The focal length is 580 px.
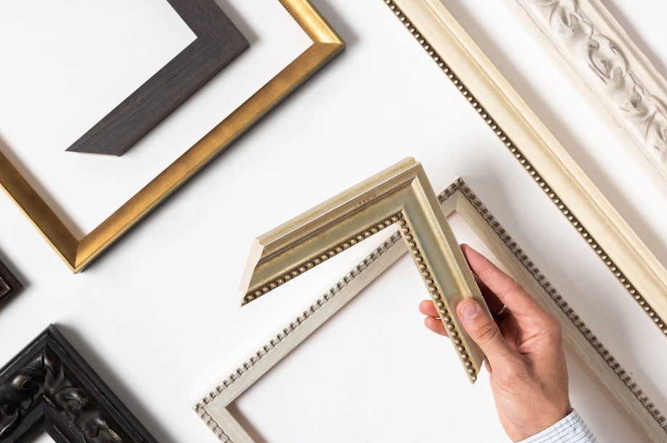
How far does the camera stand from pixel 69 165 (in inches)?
22.0

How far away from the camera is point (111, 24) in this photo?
0.55 m

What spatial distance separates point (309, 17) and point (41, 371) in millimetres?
433

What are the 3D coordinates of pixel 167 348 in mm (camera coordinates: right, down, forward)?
(-170, 130, 591)

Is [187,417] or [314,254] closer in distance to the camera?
[314,254]

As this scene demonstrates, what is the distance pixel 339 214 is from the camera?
1.46 ft

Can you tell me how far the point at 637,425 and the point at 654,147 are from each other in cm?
29

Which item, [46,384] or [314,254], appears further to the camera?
[46,384]

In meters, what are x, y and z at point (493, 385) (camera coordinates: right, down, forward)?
(0.15, 0.16, 0.55)

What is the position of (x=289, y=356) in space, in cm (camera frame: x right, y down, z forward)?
(-5, 14, 60)

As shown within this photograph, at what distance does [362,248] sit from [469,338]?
15 centimetres

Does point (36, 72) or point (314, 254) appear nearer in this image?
point (314, 254)

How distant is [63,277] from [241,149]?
0.22 meters

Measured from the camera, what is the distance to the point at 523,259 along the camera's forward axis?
58 cm

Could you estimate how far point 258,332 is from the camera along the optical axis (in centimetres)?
59

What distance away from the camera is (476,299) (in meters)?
0.49

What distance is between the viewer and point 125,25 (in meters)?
0.55

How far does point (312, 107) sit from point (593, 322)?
1.18ft

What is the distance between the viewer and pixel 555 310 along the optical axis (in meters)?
0.58

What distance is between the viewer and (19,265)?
0.58m

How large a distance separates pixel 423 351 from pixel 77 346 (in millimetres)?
355
